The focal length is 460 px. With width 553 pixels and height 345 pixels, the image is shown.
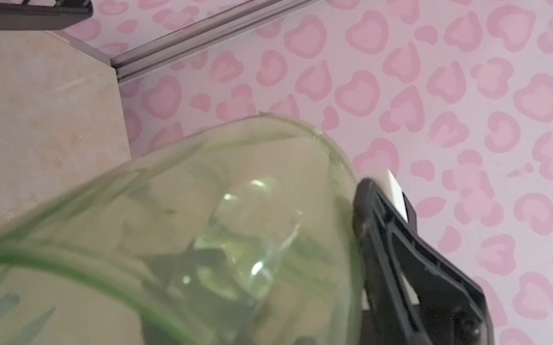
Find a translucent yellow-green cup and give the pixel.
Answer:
(111,328)

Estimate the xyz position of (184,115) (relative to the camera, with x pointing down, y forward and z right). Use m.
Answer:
(-0.094, 0.806, -0.148)

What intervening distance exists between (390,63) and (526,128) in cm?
22.7

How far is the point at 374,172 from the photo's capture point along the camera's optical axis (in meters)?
0.698

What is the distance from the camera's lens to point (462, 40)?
67.2cm

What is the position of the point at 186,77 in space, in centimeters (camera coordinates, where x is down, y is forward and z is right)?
(-15.6, 81.2, -14.8)

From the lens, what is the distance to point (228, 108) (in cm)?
78.3

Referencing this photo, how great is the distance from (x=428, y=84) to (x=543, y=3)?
22.0cm

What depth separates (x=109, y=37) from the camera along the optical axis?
0.758 metres

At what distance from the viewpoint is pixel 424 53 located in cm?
68.8

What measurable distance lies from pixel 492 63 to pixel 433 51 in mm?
92

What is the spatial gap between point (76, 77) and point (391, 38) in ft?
1.507

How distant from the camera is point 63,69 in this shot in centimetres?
66.2

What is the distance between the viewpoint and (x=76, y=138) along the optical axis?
645 mm

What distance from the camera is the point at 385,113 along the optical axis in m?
0.701
